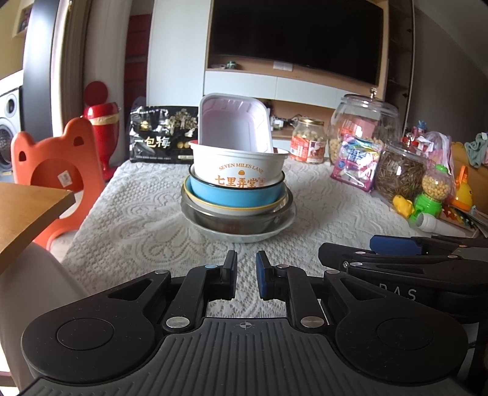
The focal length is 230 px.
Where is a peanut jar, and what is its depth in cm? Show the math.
Location: (308, 142)
Edge pixels: (291, 137), (326, 143)
Apparent span = √((326 − 291)² + (143 − 137)²) = 36 px
True span ≈ 11.8 cm
Depth = focal length × true span / apparent span = 230 × 11.8 / 36 = 75.4 cm
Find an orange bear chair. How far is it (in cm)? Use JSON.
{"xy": [52, 164], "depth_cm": 51.8}
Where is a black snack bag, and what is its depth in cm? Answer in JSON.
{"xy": [162, 137], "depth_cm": 58.6}
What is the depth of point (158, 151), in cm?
59.7
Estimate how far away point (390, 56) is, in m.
1.743
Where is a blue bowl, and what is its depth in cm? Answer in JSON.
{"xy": [232, 195], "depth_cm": 28.2}
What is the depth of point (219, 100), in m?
0.353
